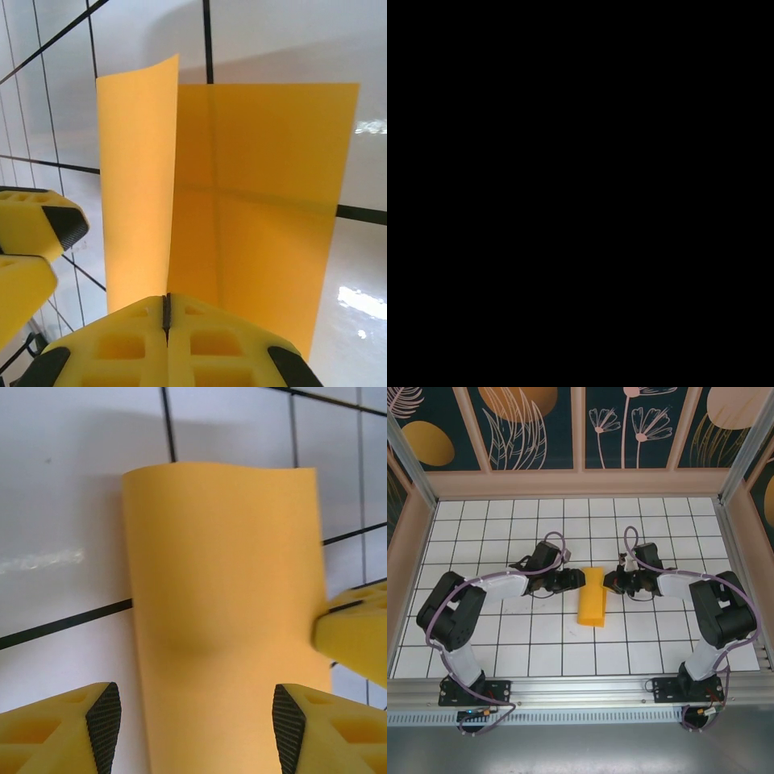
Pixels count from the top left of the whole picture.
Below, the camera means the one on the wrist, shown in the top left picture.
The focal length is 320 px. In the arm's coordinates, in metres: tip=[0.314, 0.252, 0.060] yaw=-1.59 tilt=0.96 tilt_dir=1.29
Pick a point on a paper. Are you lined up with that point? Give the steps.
Paper: at (257, 186)
Going straight down, the gripper lands at: (271, 266)
Offset right in the image ≈ -0.008 m
Offset up in the image ≈ 0.030 m
Image right, in the arm's axes = (cos(yaw), sin(yaw)) = (cos(-1.59), sin(-1.59)) = (-0.019, -1.000)
Image up, in the arm's axes = (-sin(yaw), cos(yaw)) = (1.000, -0.019)
Move = offset right * image right + offset up * image up = -0.008 * (-0.019, -1.000) + 0.030 * (1.000, -0.019) = (0.030, 0.007) m
Target = tip + move = (0.314, 0.252) + (0.030, 0.007) = (0.344, 0.259) m
Length of the move = sqrt(0.030^2 + 0.007^2) = 0.031 m
Lined up (within 0.02 m)? 0.031 >= 0.02, so no
